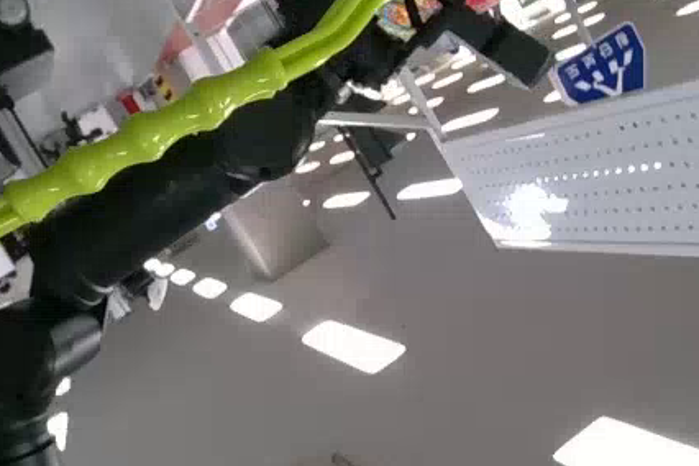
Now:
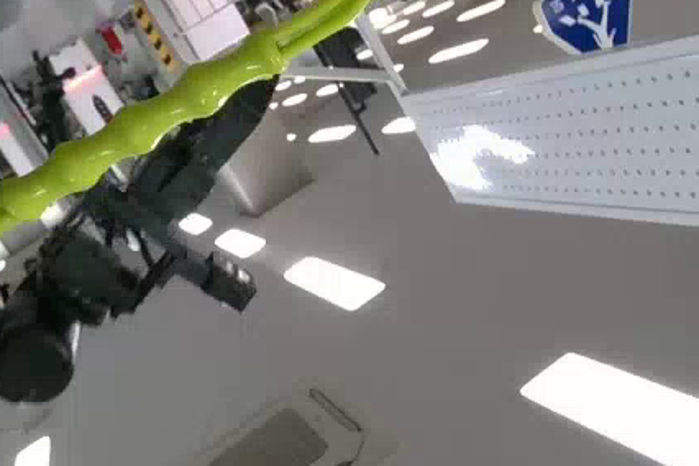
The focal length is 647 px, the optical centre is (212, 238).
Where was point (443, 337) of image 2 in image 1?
[469, 400]
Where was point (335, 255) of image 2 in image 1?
[354, 318]
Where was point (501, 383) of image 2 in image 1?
[532, 448]
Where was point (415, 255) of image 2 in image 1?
[436, 318]
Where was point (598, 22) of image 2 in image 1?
[613, 87]
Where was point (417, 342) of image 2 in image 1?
[442, 405]
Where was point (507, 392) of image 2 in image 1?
[540, 459]
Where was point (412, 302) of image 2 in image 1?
[435, 365]
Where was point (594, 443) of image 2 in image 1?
out of view
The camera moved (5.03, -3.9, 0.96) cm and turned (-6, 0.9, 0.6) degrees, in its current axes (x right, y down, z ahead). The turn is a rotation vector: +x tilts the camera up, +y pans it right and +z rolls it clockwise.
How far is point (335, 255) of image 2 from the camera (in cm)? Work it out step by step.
In image 1: (354, 318)
Lens distortion: small
Corrected for the turn = (354, 318) rotated by (6, -0.9, -0.6) degrees = (343, 248)
Disparity in x = 343 - 335 = 8 px, too small to triangulate
Depth by eye ~ 431.1 cm
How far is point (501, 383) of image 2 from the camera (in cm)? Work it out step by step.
In image 1: (532, 448)
Lens distortion: small
Corrected for the turn = (532, 448) rotated by (6, -0.9, -0.6) degrees = (513, 371)
Disparity in x = 513 - 501 = 12 px
Pixels from centre = 513 - 212 = 301 px
Depth = (focal length * move right - pixels from centre * move ahead) / disparity = (647 * 5.03 - 301 * 0.96) / 12 = (3254.41 - 288.96) / 12 = 2965.45 / 12 = 247.1 cm
